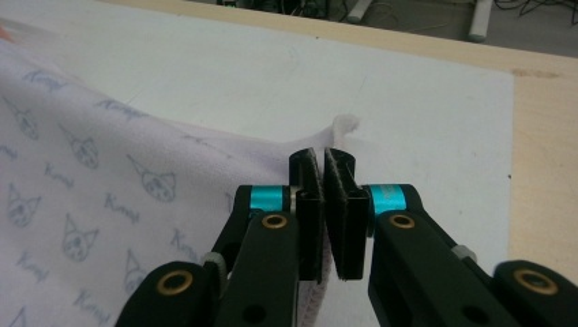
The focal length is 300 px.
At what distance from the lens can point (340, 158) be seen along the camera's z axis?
101mm

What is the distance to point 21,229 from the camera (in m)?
0.196

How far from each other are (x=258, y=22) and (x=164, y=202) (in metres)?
0.305

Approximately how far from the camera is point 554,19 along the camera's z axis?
1.437 metres

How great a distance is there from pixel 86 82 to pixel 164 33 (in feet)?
0.360

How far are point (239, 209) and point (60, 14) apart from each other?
0.519 metres

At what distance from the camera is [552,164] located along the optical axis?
22.8 cm

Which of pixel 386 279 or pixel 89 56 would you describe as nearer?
pixel 386 279

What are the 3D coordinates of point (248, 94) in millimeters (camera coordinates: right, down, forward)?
(-38, -65, 281)

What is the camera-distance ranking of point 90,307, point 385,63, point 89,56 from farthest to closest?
point 89,56
point 385,63
point 90,307

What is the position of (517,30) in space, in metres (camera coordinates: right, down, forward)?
(1.094, -0.634, 1.407)

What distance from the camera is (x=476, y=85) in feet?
0.874

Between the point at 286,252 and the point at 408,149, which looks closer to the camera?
the point at 286,252

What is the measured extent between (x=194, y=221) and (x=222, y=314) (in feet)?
0.438

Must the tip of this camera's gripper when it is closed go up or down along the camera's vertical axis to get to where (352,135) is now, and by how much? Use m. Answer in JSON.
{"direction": "up", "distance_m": 0.029}

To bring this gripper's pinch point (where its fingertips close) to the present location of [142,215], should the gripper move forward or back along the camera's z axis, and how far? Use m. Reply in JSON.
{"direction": "forward", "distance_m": 0.068}

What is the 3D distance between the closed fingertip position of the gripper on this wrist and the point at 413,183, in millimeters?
126

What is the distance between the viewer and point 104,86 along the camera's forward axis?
1.014 feet

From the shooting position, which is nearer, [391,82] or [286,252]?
[286,252]

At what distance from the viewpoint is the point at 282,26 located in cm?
38.4

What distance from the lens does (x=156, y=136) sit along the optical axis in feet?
0.567

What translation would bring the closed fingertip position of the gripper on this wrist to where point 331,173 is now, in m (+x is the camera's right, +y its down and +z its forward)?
(0.005, -0.003, -0.020)

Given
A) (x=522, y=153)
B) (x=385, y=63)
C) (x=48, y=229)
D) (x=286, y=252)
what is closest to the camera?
(x=286, y=252)

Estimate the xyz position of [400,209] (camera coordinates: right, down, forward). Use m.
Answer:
(0.030, 0.012, 0.080)

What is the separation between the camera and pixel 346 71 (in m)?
0.292

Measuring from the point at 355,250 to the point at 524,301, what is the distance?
37mm

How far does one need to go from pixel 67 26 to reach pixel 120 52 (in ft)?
0.415
